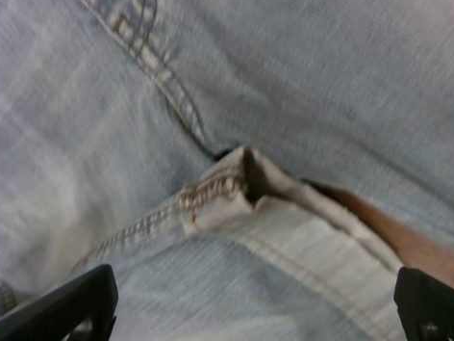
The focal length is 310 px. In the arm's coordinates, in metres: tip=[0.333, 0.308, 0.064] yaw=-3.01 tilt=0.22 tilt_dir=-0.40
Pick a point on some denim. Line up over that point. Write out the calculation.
Denim: at (398, 93)
Going straight down, the gripper lands at: (288, 195)
Offset right in the picture ≈ 0.047 m
Offset up in the picture ≈ 0.050 m
Picture right, in the arm's axes = (cos(yaw), sin(yaw)) = (cos(-3.01), sin(-3.01)) = (-0.991, -0.131)
Picture up, in the arm's axes = (-sin(yaw), cos(yaw)) = (0.131, -0.991)
Move = offset right * picture right + offset up * picture up = 0.047 * (-0.991, -0.131) + 0.050 * (0.131, -0.991) = (-0.040, -0.056) m
Target = tip + move = (0.333, 0.308) + (-0.040, -0.056) = (0.293, 0.252) m
Length of the move = sqrt((-0.040)^2 + (-0.056)^2) = 0.069 m
Lined up before moving (within 0.02 m)? 0.069 >= 0.02, so no
